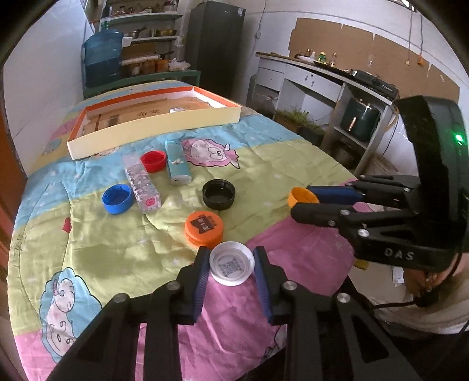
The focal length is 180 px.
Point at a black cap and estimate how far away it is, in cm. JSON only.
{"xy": [219, 194], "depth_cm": 16.7}
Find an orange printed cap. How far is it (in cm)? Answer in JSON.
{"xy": [204, 228], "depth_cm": 13.1}
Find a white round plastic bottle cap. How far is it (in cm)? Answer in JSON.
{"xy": [232, 263], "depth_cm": 11.9}
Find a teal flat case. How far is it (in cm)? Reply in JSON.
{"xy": [177, 166], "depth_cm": 18.1}
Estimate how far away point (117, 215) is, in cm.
13.9
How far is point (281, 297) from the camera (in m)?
0.073
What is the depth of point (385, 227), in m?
0.082
